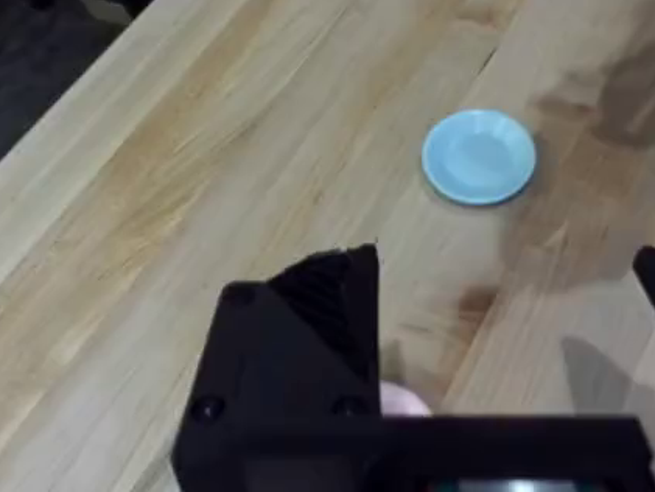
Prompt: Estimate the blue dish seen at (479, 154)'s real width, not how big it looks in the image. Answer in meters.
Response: 0.079 meters

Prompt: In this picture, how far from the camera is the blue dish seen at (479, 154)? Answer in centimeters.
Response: 41.0 centimeters

